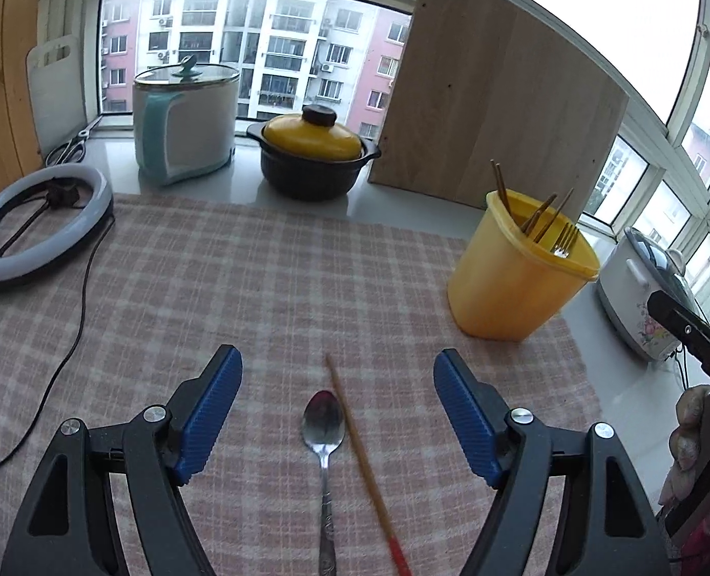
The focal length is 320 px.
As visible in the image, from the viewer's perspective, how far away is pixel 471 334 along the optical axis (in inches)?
13.63

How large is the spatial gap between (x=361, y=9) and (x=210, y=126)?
0.35 metres

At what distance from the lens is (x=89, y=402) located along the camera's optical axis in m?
0.18

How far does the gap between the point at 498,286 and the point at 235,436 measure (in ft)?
0.88

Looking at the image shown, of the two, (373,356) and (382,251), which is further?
(382,251)

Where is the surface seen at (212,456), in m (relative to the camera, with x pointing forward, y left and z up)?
(0.194, 0.103, -0.128)

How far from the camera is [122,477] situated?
154 millimetres

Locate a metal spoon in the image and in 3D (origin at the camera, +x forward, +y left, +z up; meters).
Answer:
(325, 462), at (0.216, 0.021, -0.135)

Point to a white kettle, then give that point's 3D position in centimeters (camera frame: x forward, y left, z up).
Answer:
[184, 126], at (32.6, 22.0, 20.9)

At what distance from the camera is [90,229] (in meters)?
0.26

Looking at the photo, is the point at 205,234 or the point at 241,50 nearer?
the point at 205,234

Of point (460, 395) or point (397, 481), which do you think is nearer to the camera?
point (460, 395)

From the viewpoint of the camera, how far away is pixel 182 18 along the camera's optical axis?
1.153 ft

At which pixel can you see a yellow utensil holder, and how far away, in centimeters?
(512,278), 27.3 centimeters

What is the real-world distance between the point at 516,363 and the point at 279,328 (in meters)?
0.28

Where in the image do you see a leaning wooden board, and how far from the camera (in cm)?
[491,101], 44.3 cm

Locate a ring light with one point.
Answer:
(38, 225)

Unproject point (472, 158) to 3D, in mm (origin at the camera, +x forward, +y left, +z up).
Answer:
(517, -219, 233)

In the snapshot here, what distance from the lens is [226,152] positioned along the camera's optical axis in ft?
1.41

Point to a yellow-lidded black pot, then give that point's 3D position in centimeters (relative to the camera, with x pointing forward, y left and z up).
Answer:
(314, 157), at (38.5, 5.2, 17.0)

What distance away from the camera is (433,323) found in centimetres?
34.7

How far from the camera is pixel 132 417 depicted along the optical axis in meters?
0.19

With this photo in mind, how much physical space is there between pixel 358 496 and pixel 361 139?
47.2 cm
